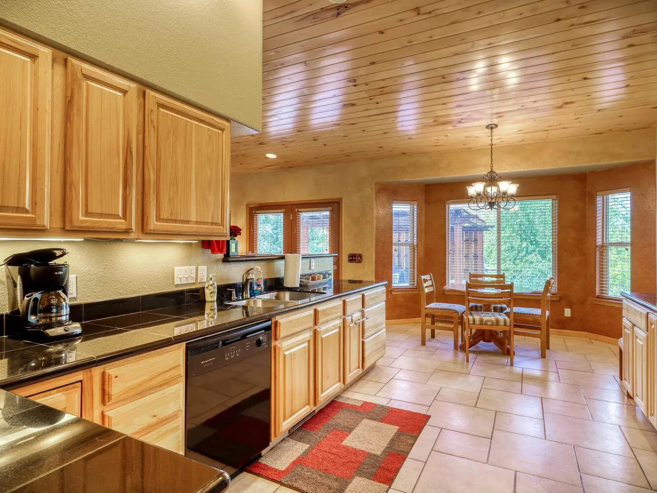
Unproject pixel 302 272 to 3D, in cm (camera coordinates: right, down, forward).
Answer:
(-27, 27, 378)

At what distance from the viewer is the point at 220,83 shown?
219 cm

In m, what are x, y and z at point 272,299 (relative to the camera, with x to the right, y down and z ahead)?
(-0.46, 0.44, 3.09)

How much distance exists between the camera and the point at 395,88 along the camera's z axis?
3240 millimetres

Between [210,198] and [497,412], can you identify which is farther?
[497,412]

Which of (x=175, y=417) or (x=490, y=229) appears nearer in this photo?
(x=175, y=417)

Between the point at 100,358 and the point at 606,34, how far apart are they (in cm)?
332

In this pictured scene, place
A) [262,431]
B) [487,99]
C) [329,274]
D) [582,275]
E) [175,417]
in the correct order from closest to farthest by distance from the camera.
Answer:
1. [175,417]
2. [262,431]
3. [487,99]
4. [329,274]
5. [582,275]

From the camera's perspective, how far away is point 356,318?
10.8 ft

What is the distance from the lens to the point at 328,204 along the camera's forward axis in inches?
245

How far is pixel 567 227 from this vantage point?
5.18 m

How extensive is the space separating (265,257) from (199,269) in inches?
28.6

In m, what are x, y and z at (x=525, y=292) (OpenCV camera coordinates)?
(2.33, 0.54, 4.41)

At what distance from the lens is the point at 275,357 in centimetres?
224

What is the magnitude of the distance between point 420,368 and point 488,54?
2913 mm

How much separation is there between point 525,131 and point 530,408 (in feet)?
10.0

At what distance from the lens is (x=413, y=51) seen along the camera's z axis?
263 cm

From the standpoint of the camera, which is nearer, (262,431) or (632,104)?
(262,431)

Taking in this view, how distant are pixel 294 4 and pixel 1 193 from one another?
1794 mm

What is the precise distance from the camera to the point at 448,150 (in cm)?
522

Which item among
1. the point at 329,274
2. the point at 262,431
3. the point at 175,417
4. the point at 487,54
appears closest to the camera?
the point at 175,417

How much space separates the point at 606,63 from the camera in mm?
2743

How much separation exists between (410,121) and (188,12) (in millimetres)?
2654
